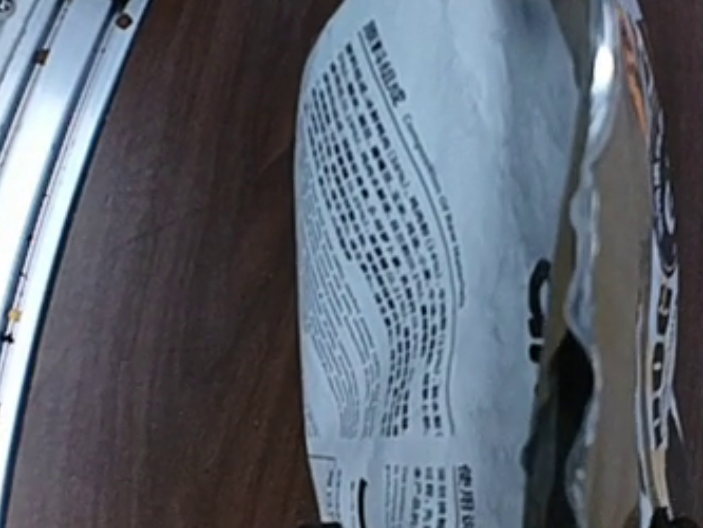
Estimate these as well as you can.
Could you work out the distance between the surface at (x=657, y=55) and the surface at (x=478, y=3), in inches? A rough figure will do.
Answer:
16 inches.
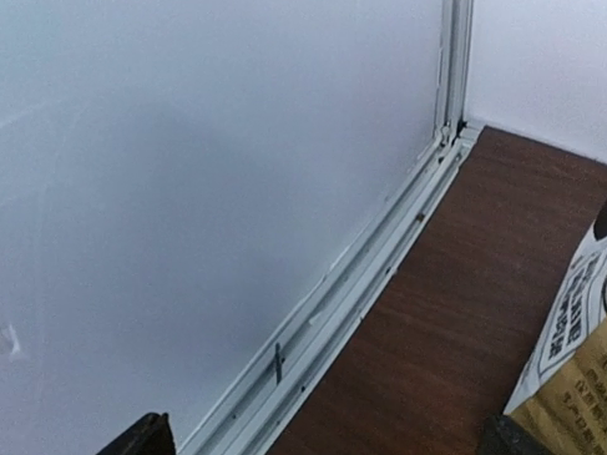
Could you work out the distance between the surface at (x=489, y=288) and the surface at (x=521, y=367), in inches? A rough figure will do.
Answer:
3 inches.
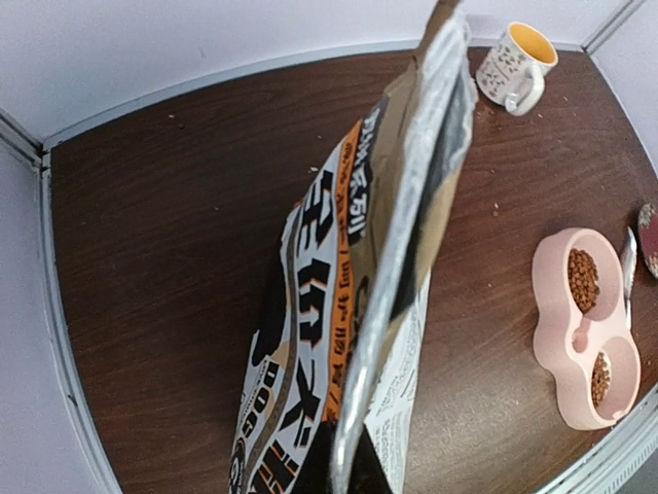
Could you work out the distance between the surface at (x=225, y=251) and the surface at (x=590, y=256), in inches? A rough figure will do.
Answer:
20 inches.
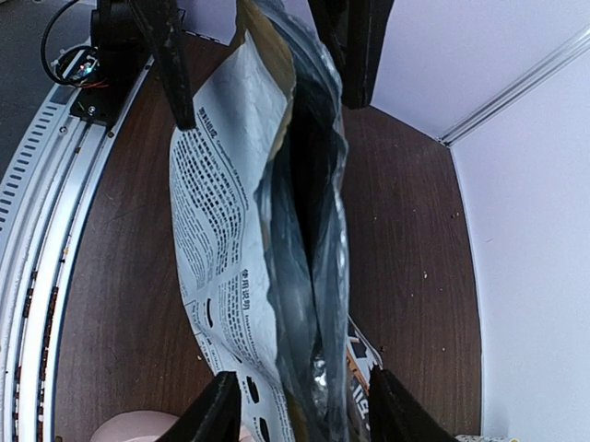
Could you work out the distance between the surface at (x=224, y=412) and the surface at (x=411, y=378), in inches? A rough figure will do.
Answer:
18 inches.
